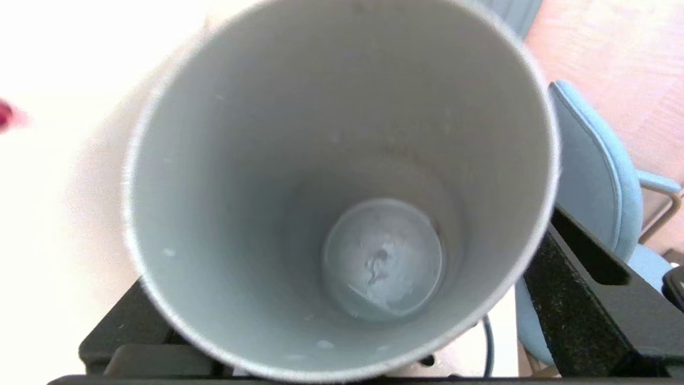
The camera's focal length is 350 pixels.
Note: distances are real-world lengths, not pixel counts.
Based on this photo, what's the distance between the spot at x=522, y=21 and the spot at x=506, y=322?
898 mm

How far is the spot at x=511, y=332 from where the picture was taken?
226 mm

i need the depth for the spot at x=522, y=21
865 mm

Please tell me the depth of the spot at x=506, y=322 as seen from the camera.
233 mm

